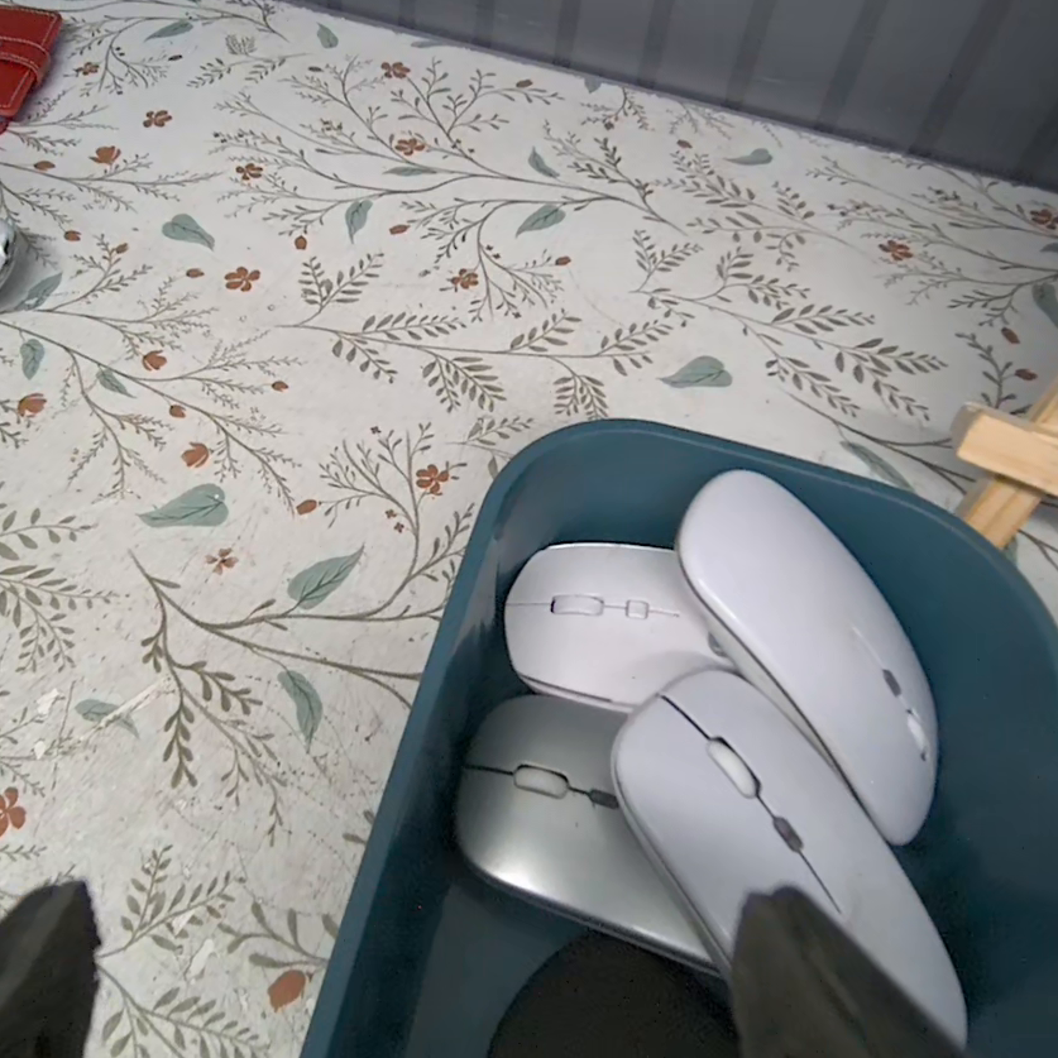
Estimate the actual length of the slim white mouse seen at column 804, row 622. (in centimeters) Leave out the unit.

10.5

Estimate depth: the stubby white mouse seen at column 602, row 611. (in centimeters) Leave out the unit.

27.9

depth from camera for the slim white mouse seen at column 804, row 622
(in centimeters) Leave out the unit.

24.5

